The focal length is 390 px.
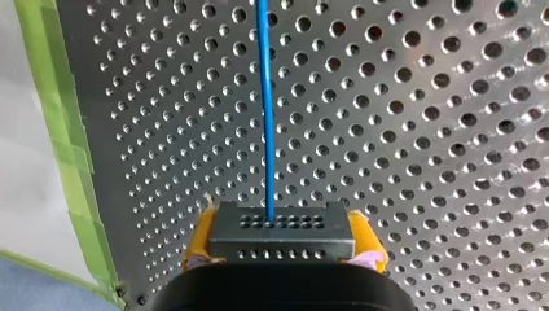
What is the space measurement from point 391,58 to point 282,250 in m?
0.16

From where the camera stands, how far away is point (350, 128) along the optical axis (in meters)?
0.25

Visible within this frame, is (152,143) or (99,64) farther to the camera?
(152,143)

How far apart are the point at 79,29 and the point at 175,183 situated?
0.14 m

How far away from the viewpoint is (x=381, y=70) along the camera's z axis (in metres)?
0.23

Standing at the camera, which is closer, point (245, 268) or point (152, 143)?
point (245, 268)

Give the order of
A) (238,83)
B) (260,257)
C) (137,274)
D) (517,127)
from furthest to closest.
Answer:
(137,274)
(238,83)
(517,127)
(260,257)

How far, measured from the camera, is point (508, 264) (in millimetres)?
267

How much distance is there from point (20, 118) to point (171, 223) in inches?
6.73

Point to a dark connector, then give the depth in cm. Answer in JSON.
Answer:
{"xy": [282, 231], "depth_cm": 10.8}

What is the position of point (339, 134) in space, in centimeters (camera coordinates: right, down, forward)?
(4.2, -2.1, 25.6)

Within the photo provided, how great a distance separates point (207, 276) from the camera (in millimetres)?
84

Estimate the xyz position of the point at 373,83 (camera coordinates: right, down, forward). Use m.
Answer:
(0.057, -0.049, 0.230)

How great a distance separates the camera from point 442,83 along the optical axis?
0.22 m

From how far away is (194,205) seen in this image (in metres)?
0.34

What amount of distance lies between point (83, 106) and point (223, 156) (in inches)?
4.98

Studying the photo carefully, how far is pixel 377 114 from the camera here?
240 millimetres

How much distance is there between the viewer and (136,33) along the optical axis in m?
0.27

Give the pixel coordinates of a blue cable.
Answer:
[266,104]
